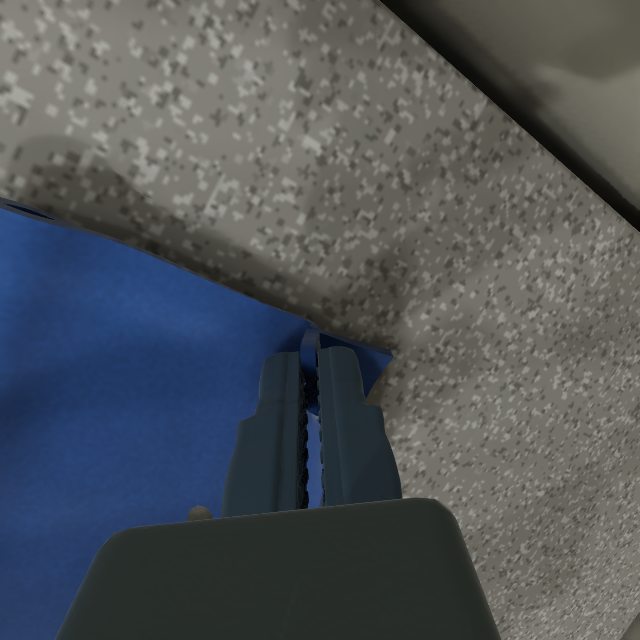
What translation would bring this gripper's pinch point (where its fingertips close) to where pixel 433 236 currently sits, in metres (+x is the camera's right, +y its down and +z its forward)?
(0.041, -0.045, 0.024)

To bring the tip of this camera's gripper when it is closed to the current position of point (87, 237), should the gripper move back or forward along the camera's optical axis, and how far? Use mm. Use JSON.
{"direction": "back", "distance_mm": 34}

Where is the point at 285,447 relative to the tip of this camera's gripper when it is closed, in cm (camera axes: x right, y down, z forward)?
(-0.5, 1.0, -5.1)

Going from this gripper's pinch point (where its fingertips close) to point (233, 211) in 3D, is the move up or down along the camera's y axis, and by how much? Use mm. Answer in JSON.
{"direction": "up", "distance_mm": 48}

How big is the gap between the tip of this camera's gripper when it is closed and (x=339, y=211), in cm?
5.1

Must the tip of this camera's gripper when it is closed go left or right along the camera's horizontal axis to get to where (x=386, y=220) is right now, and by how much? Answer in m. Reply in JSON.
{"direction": "right", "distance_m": 0.024}

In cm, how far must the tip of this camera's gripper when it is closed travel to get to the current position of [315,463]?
2.7

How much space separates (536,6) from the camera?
14.0cm

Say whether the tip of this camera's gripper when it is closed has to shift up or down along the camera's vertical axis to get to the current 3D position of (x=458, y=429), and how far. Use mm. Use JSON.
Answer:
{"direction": "down", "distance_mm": 29}

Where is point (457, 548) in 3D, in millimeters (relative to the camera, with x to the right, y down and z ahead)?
(11, 18, 43)

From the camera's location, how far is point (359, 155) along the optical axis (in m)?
0.170

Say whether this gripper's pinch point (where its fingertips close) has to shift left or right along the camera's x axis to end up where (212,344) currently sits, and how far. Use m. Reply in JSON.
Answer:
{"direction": "left", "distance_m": 0.029}

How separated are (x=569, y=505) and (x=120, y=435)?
0.234 meters

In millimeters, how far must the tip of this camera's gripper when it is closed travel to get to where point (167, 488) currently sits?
58

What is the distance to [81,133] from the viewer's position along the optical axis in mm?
137

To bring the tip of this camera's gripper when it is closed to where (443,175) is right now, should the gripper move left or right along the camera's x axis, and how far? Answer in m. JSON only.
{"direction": "right", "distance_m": 0.043}

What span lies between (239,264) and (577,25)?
10.8cm

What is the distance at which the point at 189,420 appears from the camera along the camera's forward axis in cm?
16.8

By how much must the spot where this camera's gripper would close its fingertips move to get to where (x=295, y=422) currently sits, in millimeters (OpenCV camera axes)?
(-3, 7, -42)

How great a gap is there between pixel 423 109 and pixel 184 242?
3.31 inches
